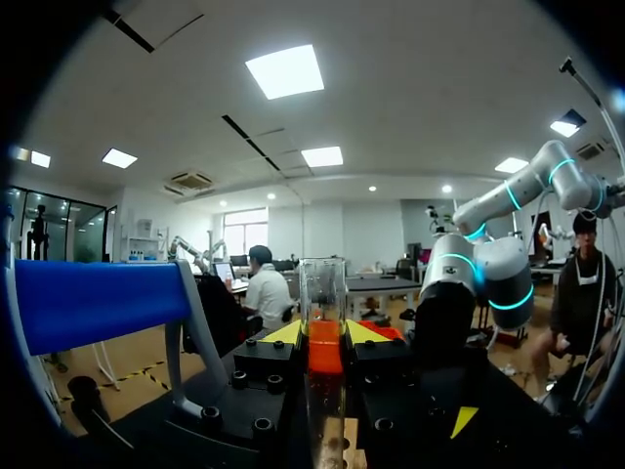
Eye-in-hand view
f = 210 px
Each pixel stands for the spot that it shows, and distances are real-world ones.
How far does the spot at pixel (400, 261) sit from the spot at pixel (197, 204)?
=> About 532 cm.
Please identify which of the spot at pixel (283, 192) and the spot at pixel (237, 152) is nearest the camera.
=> The spot at pixel (237, 152).
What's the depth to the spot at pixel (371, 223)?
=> About 518 cm.
